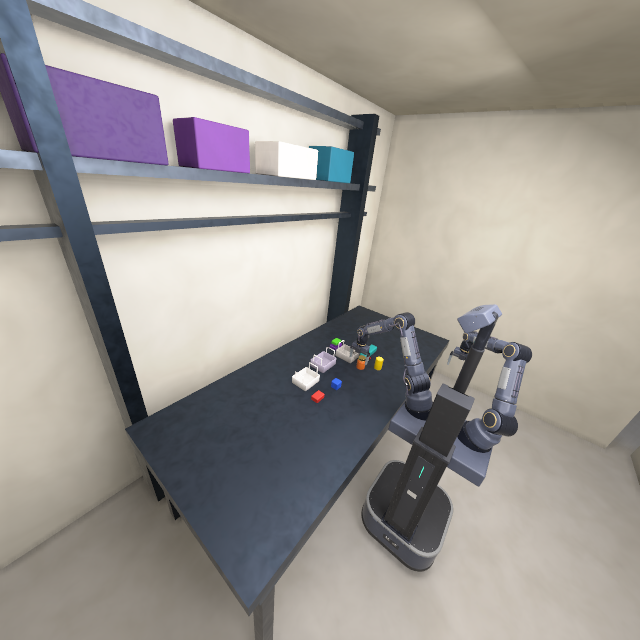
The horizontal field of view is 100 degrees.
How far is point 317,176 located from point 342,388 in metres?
1.562

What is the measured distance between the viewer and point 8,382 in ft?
3.893

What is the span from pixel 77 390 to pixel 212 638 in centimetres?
140.4

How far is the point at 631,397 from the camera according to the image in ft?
7.568

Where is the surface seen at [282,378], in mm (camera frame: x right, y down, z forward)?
(-243, 380, 1727)

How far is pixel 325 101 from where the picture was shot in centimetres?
199.3

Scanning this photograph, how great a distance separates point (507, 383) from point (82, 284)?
74.71 inches

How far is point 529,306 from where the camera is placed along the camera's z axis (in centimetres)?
255.6

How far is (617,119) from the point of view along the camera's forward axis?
6.215 ft

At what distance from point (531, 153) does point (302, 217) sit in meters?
2.006

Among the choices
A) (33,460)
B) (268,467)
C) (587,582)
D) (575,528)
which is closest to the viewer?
(268,467)

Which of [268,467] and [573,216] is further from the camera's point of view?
[573,216]

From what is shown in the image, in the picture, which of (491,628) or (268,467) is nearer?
(268,467)

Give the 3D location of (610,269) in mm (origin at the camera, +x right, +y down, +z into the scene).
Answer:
(2342, -407, 2146)

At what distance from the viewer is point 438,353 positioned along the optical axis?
2169mm

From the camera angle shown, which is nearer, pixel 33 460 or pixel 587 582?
pixel 33 460

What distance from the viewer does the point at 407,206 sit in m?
2.965

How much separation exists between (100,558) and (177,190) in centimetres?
210.9

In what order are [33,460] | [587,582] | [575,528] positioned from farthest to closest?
[575,528], [587,582], [33,460]

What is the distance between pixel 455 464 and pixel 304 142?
88.91 inches

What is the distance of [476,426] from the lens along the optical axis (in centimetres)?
128.9

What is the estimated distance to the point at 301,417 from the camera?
4.796ft

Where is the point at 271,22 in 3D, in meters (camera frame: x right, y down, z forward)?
(-0.237, -1.452, 1.299)
